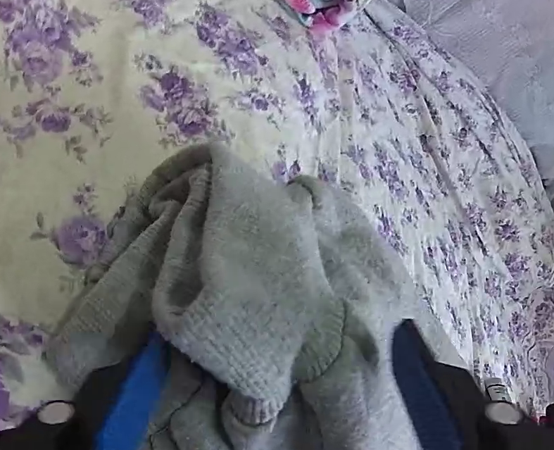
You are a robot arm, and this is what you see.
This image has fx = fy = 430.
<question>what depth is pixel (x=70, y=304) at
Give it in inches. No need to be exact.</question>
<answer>5 inches</answer>
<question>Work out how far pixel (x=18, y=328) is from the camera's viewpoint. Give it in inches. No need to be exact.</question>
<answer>5 inches</answer>
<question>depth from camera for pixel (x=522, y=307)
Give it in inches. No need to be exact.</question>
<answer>33 inches</answer>
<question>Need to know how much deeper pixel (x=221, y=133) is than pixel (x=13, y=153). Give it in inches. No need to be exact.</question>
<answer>4 inches</answer>
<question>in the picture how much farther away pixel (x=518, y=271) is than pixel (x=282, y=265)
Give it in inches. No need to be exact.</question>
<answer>28 inches</answer>
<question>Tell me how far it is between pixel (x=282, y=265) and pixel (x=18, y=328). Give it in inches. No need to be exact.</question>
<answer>3 inches</answer>
